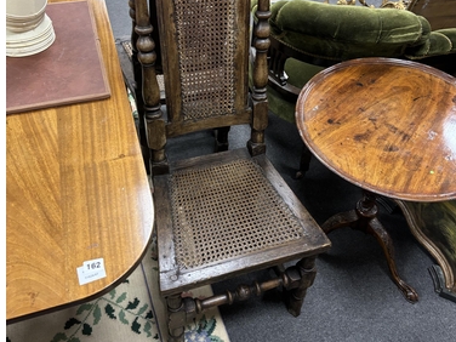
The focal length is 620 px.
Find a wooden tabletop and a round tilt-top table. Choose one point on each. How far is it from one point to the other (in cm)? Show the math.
Wooden tabletop: at (74, 184), depth: about 134.7 cm
Round tilt-top table: at (383, 138), depth: about 170.5 cm
Offset in the image plane: about 76.4 cm
Depth offset = 170.5 - 134.7 = 35.8 cm
Total distance = sqrt(offset in the image plane^2 + depth offset^2) = sqrt(76.4^2 + 35.8^2) = 84.4 cm
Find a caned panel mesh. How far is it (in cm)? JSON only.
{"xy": [205, 11], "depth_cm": 162.3}
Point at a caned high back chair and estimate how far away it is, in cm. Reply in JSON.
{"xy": [209, 81], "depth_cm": 172.7}
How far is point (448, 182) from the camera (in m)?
1.598
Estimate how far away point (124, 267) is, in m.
1.217
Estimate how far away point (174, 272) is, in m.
1.547
